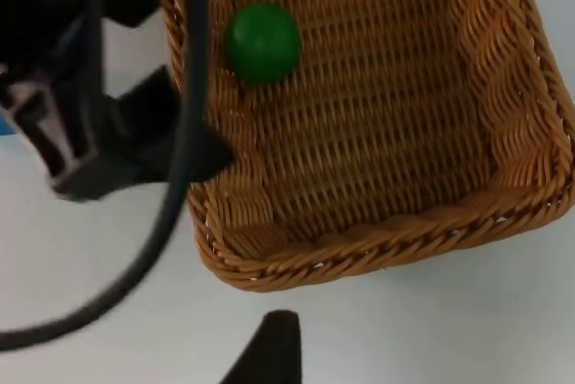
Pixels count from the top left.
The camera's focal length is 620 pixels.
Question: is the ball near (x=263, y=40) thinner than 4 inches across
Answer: yep

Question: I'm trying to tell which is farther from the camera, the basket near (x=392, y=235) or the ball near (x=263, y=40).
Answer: the ball

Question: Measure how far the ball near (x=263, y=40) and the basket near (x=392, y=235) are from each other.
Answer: 5.1 inches

